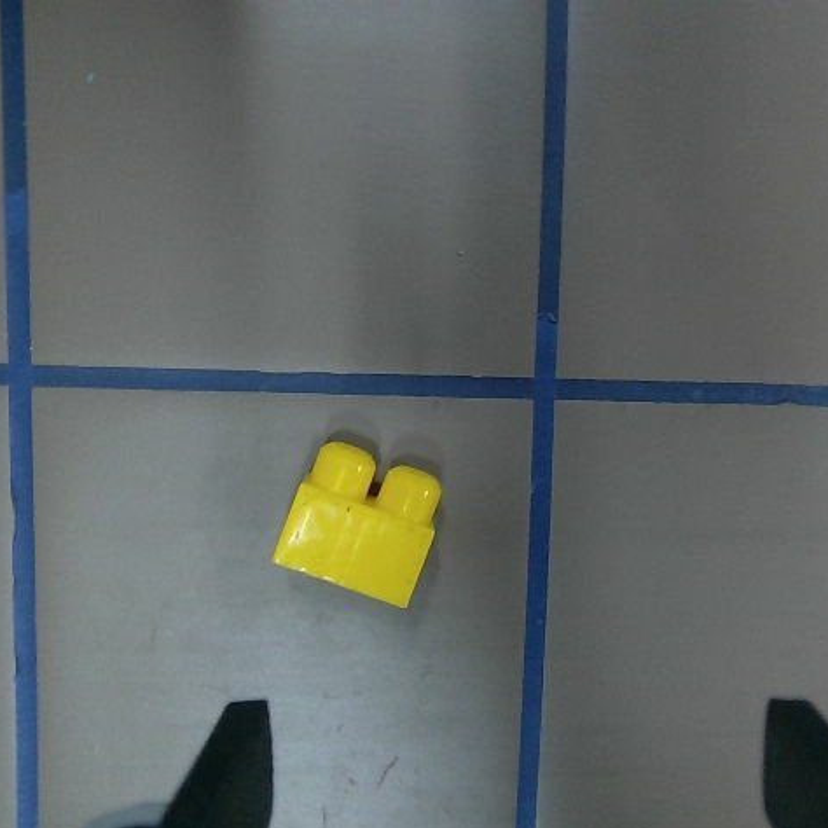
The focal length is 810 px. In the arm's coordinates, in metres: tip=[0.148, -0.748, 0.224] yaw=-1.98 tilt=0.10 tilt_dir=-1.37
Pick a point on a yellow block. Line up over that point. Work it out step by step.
Yellow block: pixel (348, 537)
Going straight down, the gripper lands at: (452, 516)
Gap right in the image ~ -0.047 m
Gap up in the image ~ -0.002 m
Image right, in the arm's axes = (cos(yaw), sin(yaw)) = (cos(-1.98), sin(-1.98)) = (-0.398, -0.917)
Image up, in the arm's axes = (-sin(yaw), cos(yaw)) = (0.917, -0.398)
Move = gap right * image right + gap up * image up = -0.047 * (-0.398, -0.917) + (-0.002) * (0.917, -0.398) = (0.017, 0.044) m
Goal = tip + move = (0.148, -0.748) + (0.017, 0.044) = (0.165, -0.704) m
Distance to move = sqrt(0.017**2 + 0.044**2) = 0.047 m
Lined up to begin with (within 0.02 m)? 0.047 >= 0.02, so no
